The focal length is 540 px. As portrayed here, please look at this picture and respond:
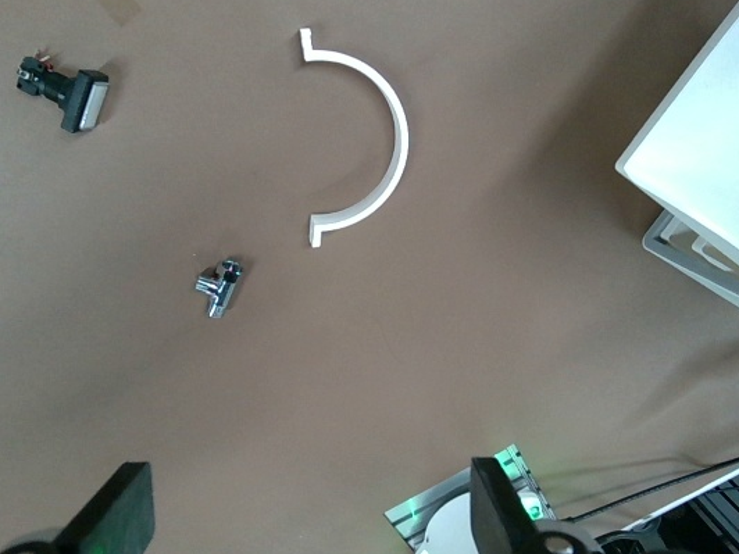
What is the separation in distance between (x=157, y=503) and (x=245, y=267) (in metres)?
0.32

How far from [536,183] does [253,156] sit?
282 mm

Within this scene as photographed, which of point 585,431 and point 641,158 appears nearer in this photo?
point 641,158

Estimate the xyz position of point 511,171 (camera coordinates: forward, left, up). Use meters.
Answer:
(0.538, -0.141, 0.105)

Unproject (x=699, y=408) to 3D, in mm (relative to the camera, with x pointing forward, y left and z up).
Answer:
(724, -434, -174)

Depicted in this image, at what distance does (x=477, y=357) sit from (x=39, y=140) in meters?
0.49

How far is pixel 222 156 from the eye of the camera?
1.573ft

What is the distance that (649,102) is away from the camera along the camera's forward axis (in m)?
0.53

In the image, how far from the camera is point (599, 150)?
54.6 cm

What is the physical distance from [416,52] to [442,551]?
23.20 inches

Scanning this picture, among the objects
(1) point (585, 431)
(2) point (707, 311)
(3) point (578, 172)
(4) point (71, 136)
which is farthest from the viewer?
(1) point (585, 431)

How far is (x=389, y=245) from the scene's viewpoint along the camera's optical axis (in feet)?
1.79

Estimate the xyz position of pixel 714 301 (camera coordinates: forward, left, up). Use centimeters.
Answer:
(65.3, -41.1, -3.0)

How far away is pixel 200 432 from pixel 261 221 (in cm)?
25.8

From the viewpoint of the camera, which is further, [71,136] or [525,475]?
[525,475]

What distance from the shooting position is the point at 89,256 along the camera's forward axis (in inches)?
19.44

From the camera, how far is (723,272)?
49.5cm

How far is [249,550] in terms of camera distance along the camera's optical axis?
2.248ft

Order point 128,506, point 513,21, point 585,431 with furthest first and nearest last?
point 585,431, point 513,21, point 128,506

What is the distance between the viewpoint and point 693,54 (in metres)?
0.52

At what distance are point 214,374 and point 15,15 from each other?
0.37 metres

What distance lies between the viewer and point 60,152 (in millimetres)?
452

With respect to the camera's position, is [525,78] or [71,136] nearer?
[71,136]
